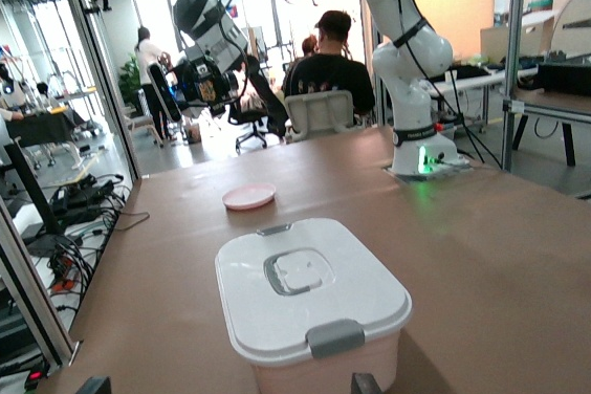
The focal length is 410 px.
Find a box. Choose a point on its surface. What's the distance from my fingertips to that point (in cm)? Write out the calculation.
Where the fingertips would meet: at (233, 382), depth ≈ 16.4 cm
Box: at (316, 312), depth ≈ 51.3 cm
Ahead = object depth - fingertip depth = 51.3 - 16.4 = 34.9 cm
Right of the fingertips ≈ 8.3 cm
Down from the fingertips ≈ 4.4 cm
Straight-line distance = sqrt(ahead^2 + right^2 + down^2) = sqrt(34.9^2 + 8.3^2 + 4.4^2) = 36.1 cm
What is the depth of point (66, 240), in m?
1.25
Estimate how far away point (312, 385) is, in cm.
50.5
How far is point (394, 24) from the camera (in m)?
1.01
